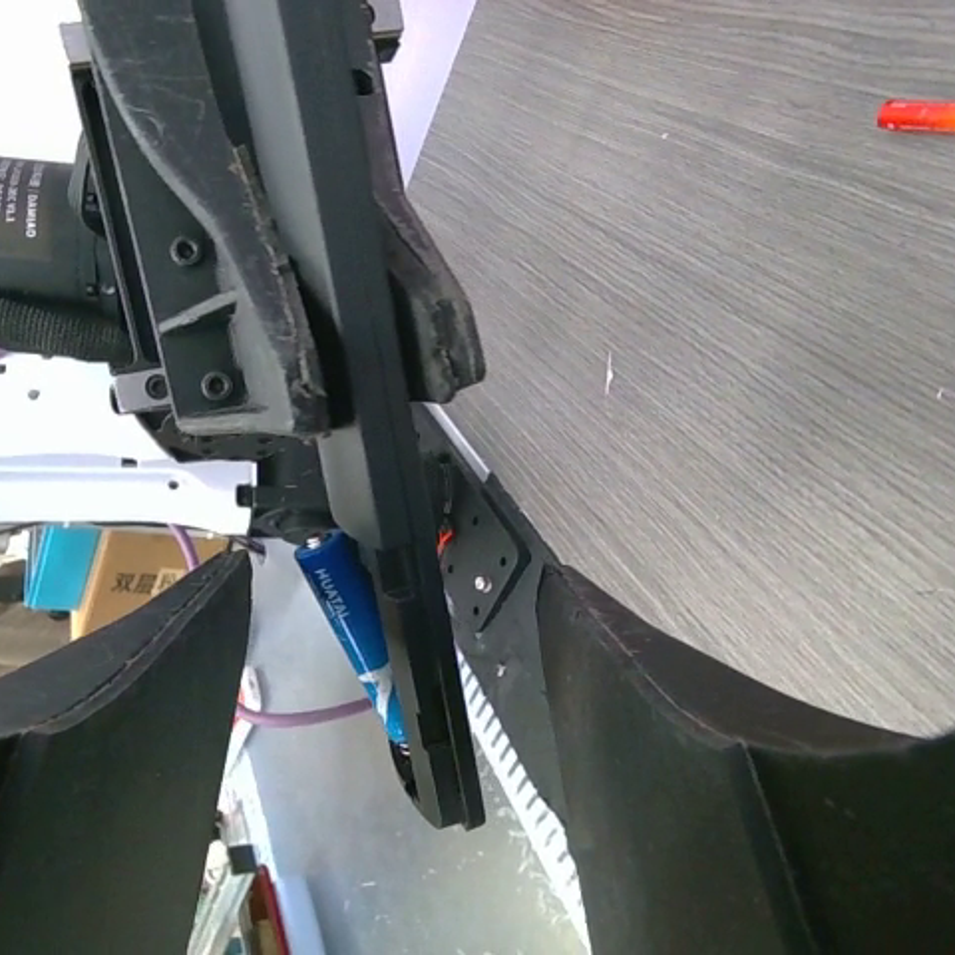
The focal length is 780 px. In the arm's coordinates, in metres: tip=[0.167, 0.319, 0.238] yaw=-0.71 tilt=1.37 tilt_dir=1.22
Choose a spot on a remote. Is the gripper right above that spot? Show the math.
Remote: pixel (365, 398)
Spot straight below the gripper: (392, 570)
Offset right in the picture ≈ 0.038 m, ignoring height (the point only appears left of the landing spot because of the viewpoint)
Offset up in the picture ≈ 0.018 m
Picture right, in the arm's axes = (cos(yaw), sin(yaw)) = (cos(-0.71), sin(-0.71)) = (0.758, -0.652)
Picture up, in the arm's axes = (-sin(yaw), cos(yaw)) = (0.652, 0.758)
Move = offset right × picture right + offset up × picture up = 0.038 × (0.758, -0.652) + 0.018 × (0.652, 0.758) = (0.041, -0.011) m
New position = tip + move = (0.167, 0.319) + (0.041, -0.011) = (0.208, 0.308) m
Distance to move = √(0.041² + (-0.011)²) = 0.042 m
Lined up (within 0.02 m)? 0.042 ≥ 0.02, so no
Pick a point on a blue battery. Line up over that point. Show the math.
Blue battery: pixel (361, 641)
Spot straight below the gripper: (392, 570)
Offset right in the picture ≈ 0.001 m
Offset up in the picture ≈ -0.014 m
Picture right, in the arm's axes = (cos(yaw), sin(yaw)) = (cos(-0.71), sin(-0.71)) = (0.758, -0.652)
Picture up, in the arm's axes = (-sin(yaw), cos(yaw)) = (0.652, 0.758)
Move = offset right × picture right + offset up × picture up = 0.001 × (0.758, -0.652) + (-0.014) × (0.652, 0.758) = (-0.008, -0.011) m
New position = tip + move = (0.167, 0.319) + (-0.008, -0.011) = (0.159, 0.308) m
Distance to move = √((-0.008)² + (-0.011)²) = 0.014 m
Lined up before the move (within 0.02 m)? 0.014 < 0.02, so yes
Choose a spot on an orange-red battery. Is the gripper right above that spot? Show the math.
Orange-red battery: pixel (942, 118)
Spot straight below the gripper: (392, 570)
Offset right in the picture ≈ 0.028 m
Offset up in the picture ≈ 0.177 m
Picture right, in the arm's axes = (cos(yaw), sin(yaw)) = (cos(-0.71), sin(-0.71)) = (0.758, -0.652)
Picture up, in the arm's axes = (-sin(yaw), cos(yaw)) = (0.652, 0.758)
Move = offset right × picture right + offset up × picture up = 0.028 × (0.758, -0.652) + 0.177 × (0.652, 0.758) = (0.137, 0.116) m
New position = tip + move = (0.167, 0.319) + (0.137, 0.116) = (0.304, 0.435) m
Distance to move = √(0.137² + 0.116²) = 0.180 m
Lined up (within 0.02 m)? 0.180 ≥ 0.02, so no
